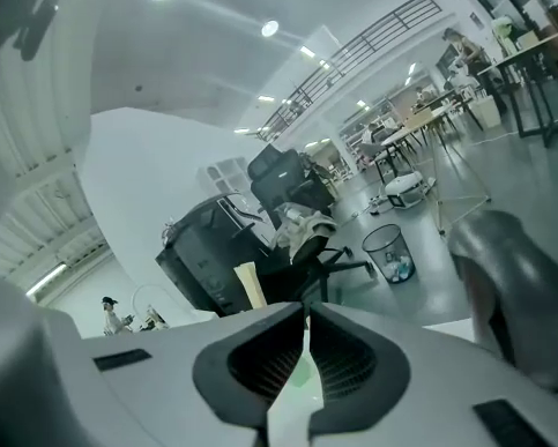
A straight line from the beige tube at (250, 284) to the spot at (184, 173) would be 3.03 metres long.
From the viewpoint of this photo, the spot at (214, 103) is 5.88 metres away.
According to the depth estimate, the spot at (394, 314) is 0.71 metres from the camera.
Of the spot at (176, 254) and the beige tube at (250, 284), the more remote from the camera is the spot at (176, 254).
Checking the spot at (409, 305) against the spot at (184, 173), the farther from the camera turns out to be the spot at (184, 173).
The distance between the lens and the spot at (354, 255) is 1.45 metres.
